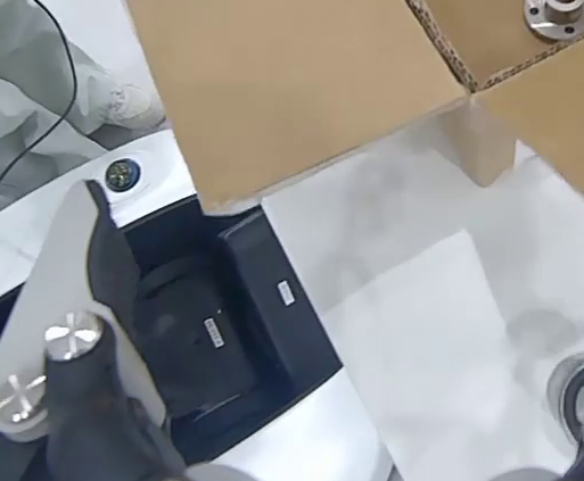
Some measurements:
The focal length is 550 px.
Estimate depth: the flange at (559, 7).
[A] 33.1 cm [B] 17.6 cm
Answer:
A
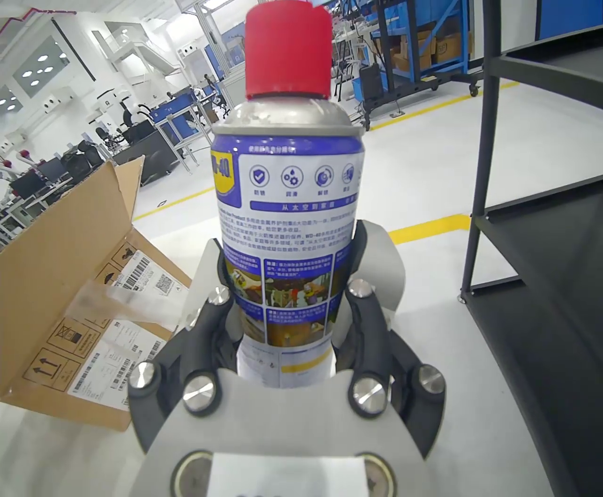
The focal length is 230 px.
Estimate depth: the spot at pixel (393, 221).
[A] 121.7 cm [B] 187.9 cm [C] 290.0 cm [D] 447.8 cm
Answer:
A
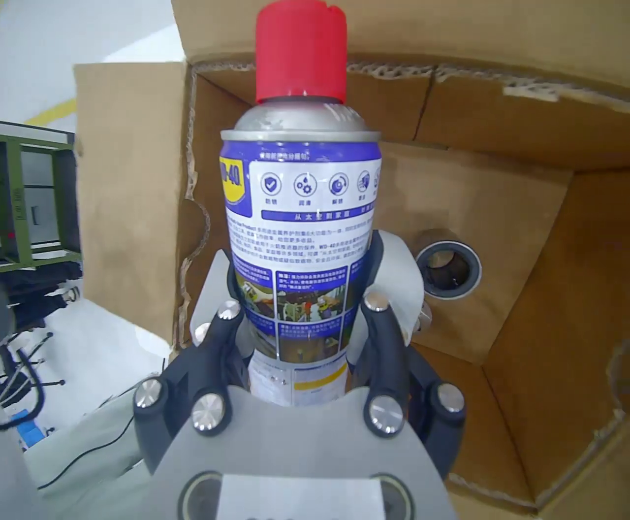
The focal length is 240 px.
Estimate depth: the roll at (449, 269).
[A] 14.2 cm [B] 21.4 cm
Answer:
B
